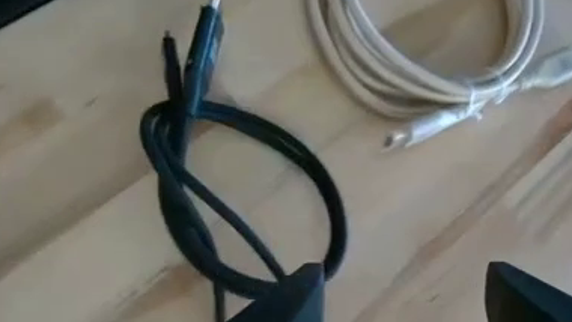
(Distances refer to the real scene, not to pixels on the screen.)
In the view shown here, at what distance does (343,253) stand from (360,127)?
0.073m

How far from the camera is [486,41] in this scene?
0.294 m

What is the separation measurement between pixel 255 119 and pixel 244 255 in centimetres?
7.0

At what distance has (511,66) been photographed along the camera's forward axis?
272 mm

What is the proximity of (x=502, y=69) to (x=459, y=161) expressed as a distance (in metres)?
0.058

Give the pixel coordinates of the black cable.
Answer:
[219, 206]

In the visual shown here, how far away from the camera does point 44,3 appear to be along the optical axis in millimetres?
269

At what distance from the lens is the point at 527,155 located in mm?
283

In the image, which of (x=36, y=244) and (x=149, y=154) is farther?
(x=36, y=244)

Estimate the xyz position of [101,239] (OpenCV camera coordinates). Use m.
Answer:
(-0.087, 0.038, 0.248)

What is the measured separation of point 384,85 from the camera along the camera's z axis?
0.886 ft

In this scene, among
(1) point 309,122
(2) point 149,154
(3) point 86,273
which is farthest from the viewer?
(1) point 309,122

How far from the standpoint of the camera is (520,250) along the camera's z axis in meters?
0.272

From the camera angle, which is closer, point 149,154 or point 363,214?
point 149,154

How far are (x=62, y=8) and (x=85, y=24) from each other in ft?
0.042

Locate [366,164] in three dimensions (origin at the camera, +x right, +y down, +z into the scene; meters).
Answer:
(0.046, 0.002, 0.270)

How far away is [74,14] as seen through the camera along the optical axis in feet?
0.875

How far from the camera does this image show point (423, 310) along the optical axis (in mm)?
259
